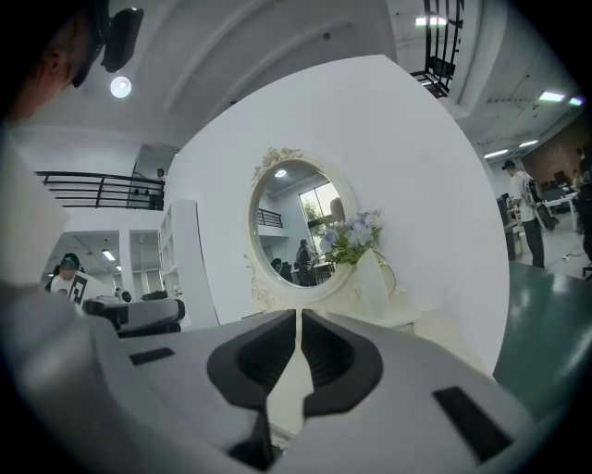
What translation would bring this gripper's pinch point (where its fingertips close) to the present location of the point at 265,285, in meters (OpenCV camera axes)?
(-0.148, 0.167, 0.534)

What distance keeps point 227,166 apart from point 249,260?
73.0 centimetres

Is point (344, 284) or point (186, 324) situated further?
point (186, 324)

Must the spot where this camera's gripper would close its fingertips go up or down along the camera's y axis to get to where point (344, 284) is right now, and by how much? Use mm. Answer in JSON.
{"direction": "down", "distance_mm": 109}

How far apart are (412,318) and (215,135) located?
179.3cm

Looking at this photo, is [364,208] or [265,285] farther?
[265,285]

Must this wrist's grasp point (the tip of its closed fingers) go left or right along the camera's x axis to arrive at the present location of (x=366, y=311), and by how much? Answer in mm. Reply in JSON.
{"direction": "right", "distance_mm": 203}

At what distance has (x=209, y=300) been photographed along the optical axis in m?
1.084

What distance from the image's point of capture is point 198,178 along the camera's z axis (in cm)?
120.7

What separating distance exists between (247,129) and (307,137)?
534 mm

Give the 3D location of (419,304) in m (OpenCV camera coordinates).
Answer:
(0.419, 0.223, 0.368)

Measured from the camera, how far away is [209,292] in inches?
43.78

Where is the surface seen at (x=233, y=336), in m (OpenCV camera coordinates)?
(-0.034, 0.052, 0.062)

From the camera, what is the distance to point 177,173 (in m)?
1.770

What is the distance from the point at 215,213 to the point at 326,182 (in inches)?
34.31

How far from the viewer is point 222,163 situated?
0.928 meters

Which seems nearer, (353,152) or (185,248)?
(353,152)

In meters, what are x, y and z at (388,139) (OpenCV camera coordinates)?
(0.333, -0.373, 0.401)

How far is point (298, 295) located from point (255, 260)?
0.263 meters

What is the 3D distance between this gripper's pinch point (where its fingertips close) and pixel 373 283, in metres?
0.312

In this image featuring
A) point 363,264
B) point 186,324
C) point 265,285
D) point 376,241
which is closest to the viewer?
point 363,264

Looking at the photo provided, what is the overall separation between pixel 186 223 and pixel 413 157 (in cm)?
162.9

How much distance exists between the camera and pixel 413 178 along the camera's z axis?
14.70 inches

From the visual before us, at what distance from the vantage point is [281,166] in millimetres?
597

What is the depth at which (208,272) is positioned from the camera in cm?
108.6

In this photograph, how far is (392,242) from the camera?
0.415 meters

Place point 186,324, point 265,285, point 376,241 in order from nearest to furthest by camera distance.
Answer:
point 376,241, point 265,285, point 186,324
